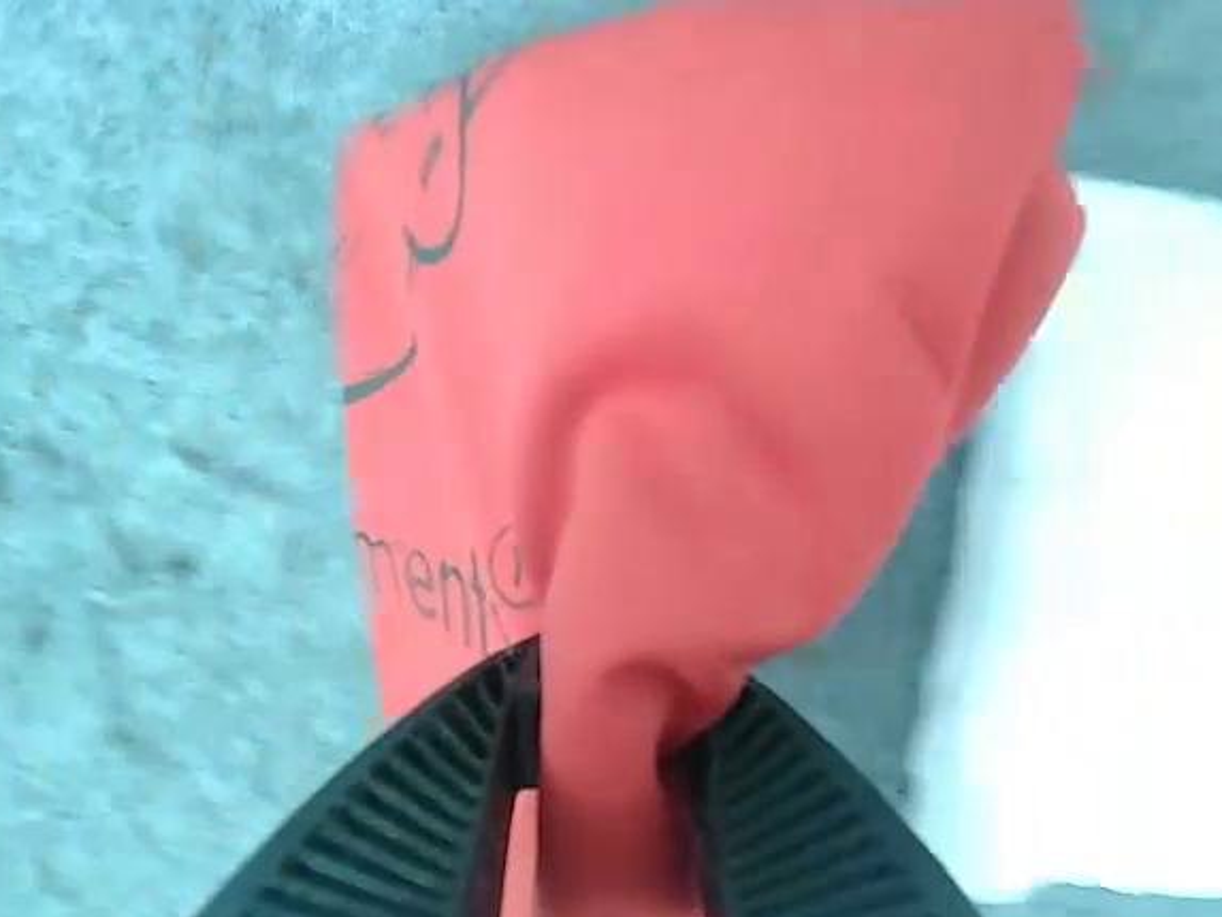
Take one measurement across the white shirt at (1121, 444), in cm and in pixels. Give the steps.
Physical span ≈ 18.0 cm
Opposite edges: (1121, 186), (1121, 890)
Span in pixels = 890 - 186 = 704 px
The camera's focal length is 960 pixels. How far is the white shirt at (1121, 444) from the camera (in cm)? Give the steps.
Distance = focal length · physical span / span in pixels = 960 · 18.0 / 704 = 24.5 cm
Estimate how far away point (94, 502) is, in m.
0.241
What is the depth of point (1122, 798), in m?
0.250
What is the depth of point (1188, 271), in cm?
22.4
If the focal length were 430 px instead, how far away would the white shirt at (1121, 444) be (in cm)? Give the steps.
Distance = focal length · physical span / span in pixels = 430 · 18.0 / 704 = 11.0 cm
